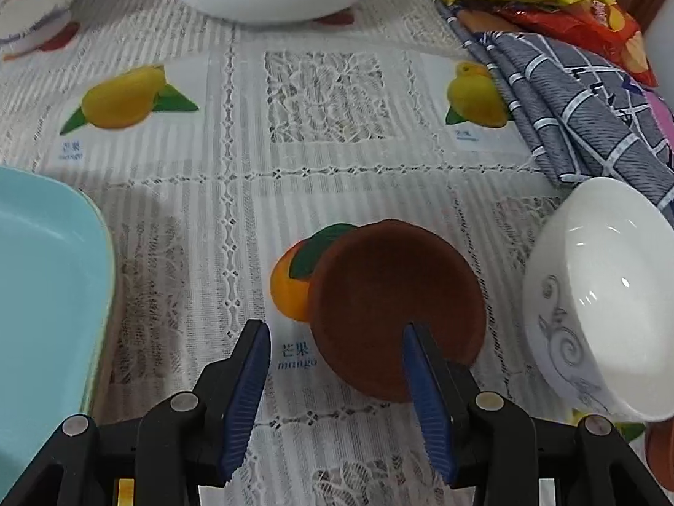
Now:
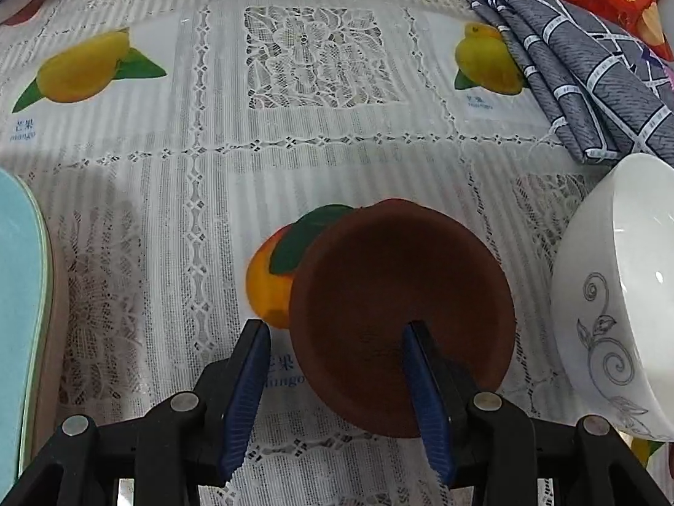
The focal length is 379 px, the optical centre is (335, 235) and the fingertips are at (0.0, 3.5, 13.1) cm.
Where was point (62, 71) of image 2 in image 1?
[105, 101]
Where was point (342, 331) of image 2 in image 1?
[348, 322]
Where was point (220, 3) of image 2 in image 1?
[243, 46]
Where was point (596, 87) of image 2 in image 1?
[570, 120]
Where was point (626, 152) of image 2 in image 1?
[596, 175]
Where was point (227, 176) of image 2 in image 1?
[253, 199]
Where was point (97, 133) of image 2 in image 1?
[140, 158]
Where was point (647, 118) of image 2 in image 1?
[614, 146]
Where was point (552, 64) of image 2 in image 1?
[533, 100]
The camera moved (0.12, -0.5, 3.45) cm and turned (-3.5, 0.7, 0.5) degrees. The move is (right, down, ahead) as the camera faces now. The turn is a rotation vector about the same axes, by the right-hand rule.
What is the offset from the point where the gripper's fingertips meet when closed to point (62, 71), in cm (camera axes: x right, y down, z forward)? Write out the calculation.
In image 1: (105, 101)
Lens distortion: too large to triangulate
Depth ~ 15.0 cm
Right of the camera ~ -14.7 cm
Down from the camera ~ -8.8 cm
Offset = (right, down, depth) - fingertips = (-14.7, -8.8, 15.0) - (0.0, 3.5, 13.1) = (-14.7, -12.3, 1.9) cm
Would the fingertips close on that exact spot? no
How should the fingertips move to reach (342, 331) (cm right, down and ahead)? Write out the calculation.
In image 1: (348, 322)
Lens distortion: small
With the camera's turn undone = (348, 322) rotated by (3.5, -0.7, -0.5) degrees = (344, 298)
Parallax in y = 298 - 331 = -33 px
Pixels from centre = 298 - 235 = 63 px
Depth = (focal length * move down - pixels from centre * move ahead) / parallax = (379 * (-0.5) - 63 * 3.45) / (-33) = (-189.5 - 217.35) / (-33) = -406.85 / (-33) = 12.3 cm
Right of the camera = (x - centre x) * depth / focal length = (342 - 335) * 12.3 / 379 = 0.2 cm
Down from the camera = (y - centre y) * depth / focal length = (331 - 235) * 12.3 / 379 = 3.1 cm
Offset = (right, down, depth) - fingertips = (0.2, 3.1, 12.3) - (0.0, 3.5, 13.1) = (0.2, -0.4, -0.8) cm
Would the fingertips close on that exact spot? yes
